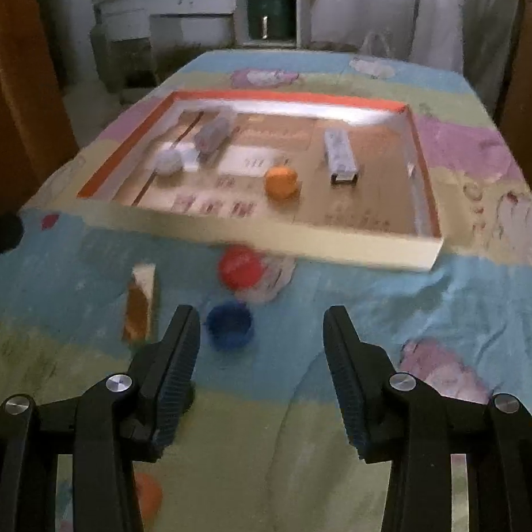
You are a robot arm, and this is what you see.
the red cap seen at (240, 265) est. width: 3.1 centimeters
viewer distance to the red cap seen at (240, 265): 24.8 centimeters
